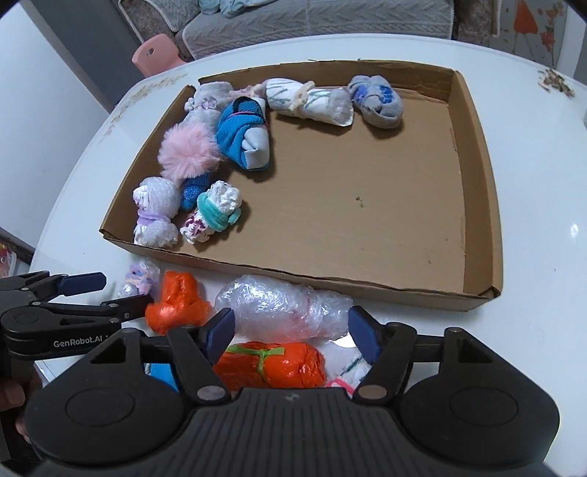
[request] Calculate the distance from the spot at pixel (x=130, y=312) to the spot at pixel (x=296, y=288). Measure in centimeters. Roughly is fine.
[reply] I get 13 centimeters.
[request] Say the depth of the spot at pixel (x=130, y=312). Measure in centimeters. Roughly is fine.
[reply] It's about 18 centimeters away.
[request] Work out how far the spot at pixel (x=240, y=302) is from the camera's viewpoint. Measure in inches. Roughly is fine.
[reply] It's roughly 5 inches from the lens.
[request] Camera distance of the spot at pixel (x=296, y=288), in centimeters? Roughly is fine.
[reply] The camera is 14 centimeters from the spot at pixel (x=296, y=288).
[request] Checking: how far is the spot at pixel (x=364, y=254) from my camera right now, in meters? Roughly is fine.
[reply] I'd say 0.19 meters.
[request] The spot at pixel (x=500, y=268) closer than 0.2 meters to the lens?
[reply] yep
